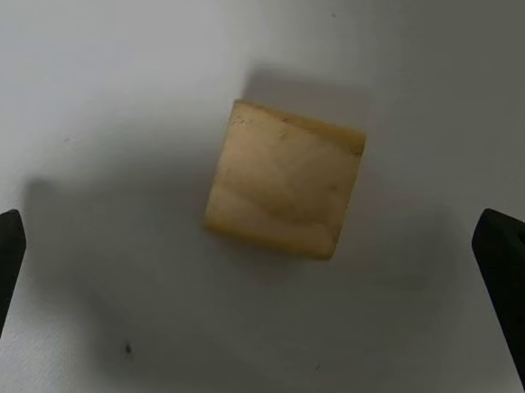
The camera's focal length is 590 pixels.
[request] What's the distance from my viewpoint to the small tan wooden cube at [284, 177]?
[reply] 4.3 in.
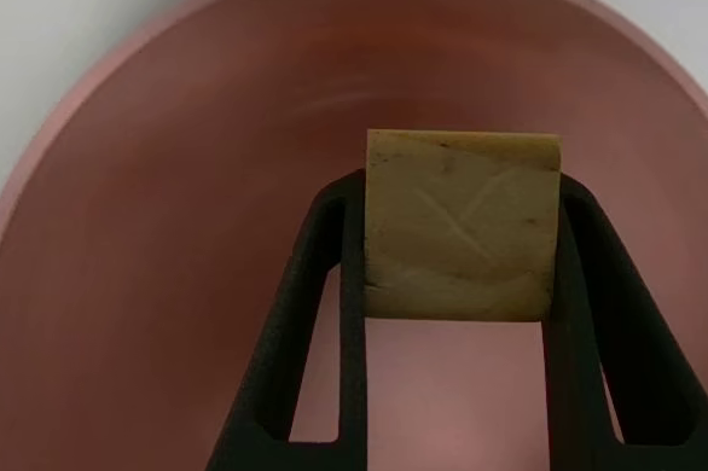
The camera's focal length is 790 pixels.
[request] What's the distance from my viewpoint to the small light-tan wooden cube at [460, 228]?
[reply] 4.4 in.
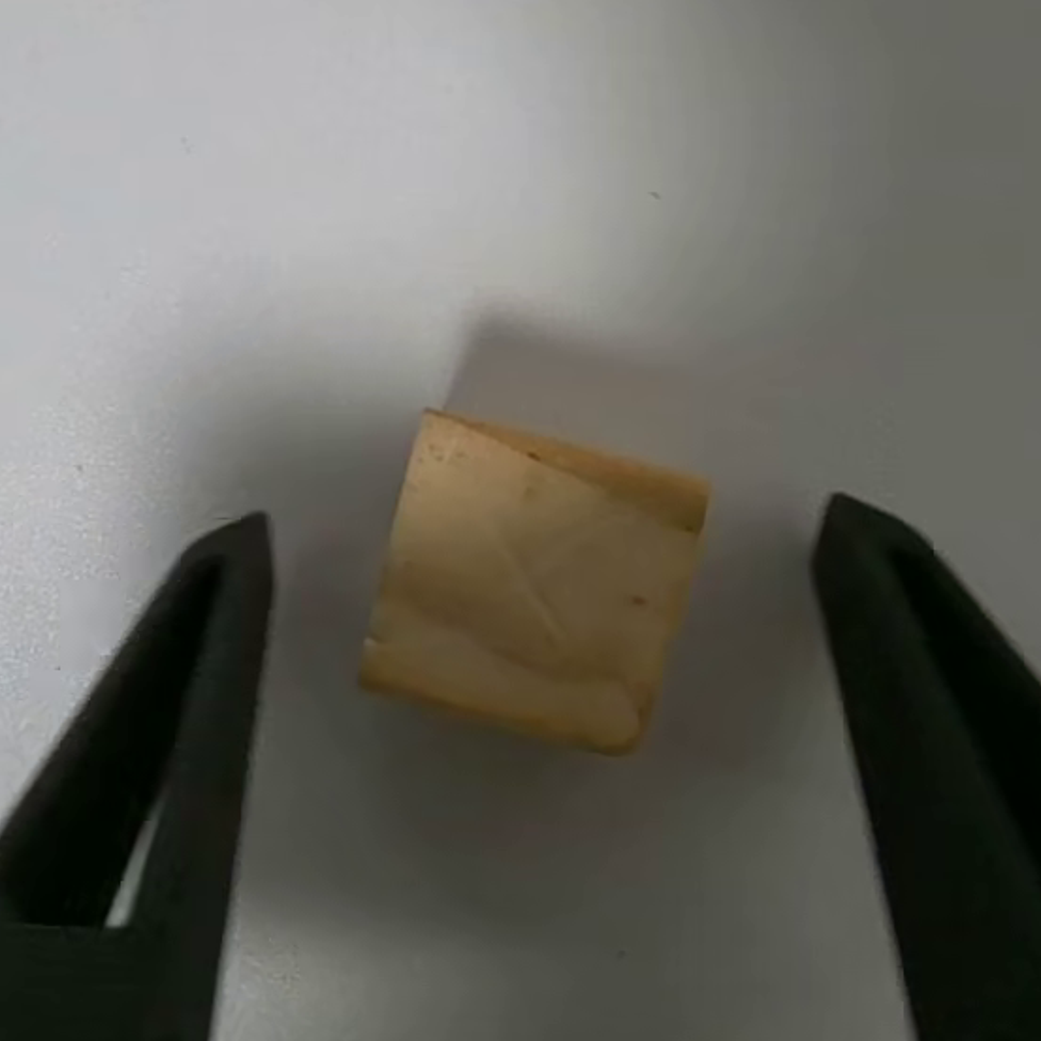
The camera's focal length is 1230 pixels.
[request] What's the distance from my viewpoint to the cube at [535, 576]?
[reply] 4.1 in.
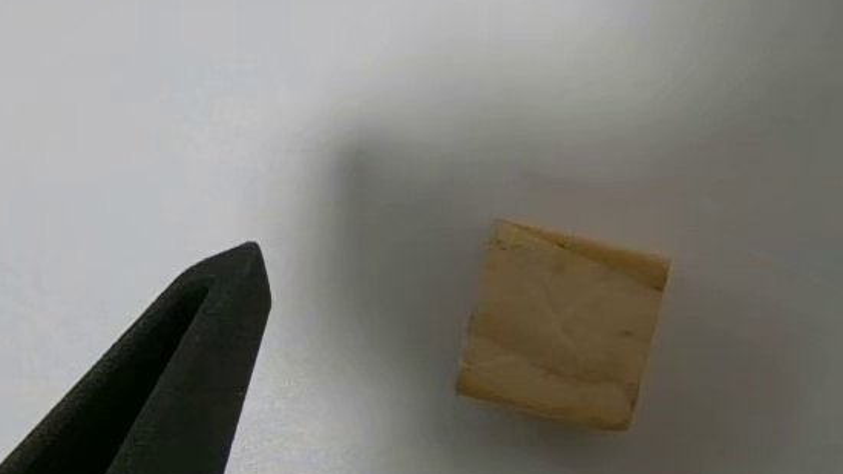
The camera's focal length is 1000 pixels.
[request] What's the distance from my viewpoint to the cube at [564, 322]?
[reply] 5.4 in.
